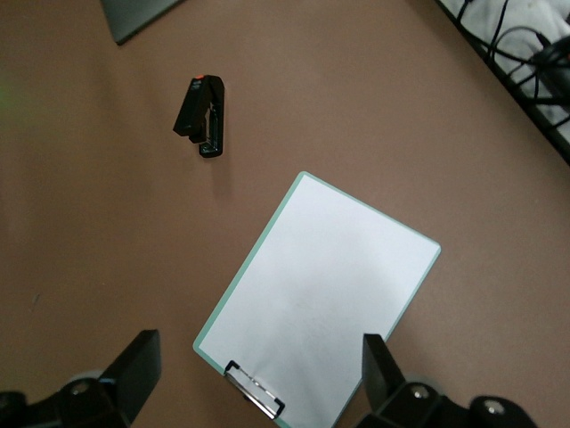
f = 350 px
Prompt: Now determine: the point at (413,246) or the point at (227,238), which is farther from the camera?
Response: the point at (227,238)

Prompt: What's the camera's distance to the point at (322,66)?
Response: about 54.5 cm

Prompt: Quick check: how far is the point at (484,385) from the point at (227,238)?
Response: about 38.1 cm

